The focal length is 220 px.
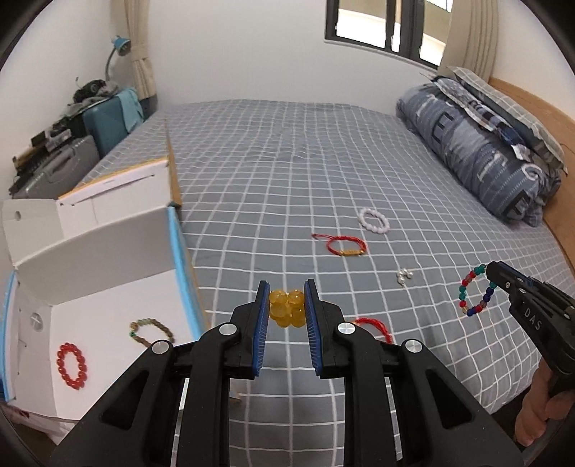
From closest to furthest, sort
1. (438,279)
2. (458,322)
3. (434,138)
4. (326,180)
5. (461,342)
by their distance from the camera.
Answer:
(461,342) < (458,322) < (438,279) < (326,180) < (434,138)

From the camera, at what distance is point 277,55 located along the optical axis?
0.861 meters

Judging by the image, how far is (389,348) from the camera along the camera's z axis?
6.8 cm

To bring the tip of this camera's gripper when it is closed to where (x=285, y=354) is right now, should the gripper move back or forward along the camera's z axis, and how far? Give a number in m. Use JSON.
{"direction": "forward", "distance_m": 0.119}

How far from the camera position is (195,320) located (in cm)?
16.0

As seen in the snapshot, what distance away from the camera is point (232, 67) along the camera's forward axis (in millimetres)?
898

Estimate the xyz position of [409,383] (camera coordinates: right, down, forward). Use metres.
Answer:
(0.037, 0.045, 0.048)

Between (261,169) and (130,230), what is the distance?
420 mm

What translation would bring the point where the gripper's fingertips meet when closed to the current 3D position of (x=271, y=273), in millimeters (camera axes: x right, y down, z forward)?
(-22, 22, 207)

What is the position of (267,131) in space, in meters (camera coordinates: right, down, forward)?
(-0.077, -0.430, 0.832)

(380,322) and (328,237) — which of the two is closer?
(380,322)

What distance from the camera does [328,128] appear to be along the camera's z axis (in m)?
0.876

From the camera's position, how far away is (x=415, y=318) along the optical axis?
281mm

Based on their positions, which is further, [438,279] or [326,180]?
[326,180]

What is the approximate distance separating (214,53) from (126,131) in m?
0.618

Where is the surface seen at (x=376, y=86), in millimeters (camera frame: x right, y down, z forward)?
(502, -834, 948)

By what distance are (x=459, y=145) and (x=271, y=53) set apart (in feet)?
3.234

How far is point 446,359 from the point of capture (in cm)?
22.8

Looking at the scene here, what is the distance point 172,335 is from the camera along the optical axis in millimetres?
247

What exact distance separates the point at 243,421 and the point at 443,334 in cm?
31.2

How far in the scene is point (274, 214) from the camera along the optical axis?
0.446 meters

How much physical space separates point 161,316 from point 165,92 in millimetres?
1300

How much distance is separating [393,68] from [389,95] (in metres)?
0.177

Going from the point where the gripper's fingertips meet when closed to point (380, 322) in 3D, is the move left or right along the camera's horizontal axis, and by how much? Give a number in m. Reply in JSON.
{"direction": "right", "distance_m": 0.134}

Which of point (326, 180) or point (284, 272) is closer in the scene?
point (284, 272)

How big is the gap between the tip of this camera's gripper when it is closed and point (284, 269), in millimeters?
214

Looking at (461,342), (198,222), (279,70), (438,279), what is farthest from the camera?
(279,70)
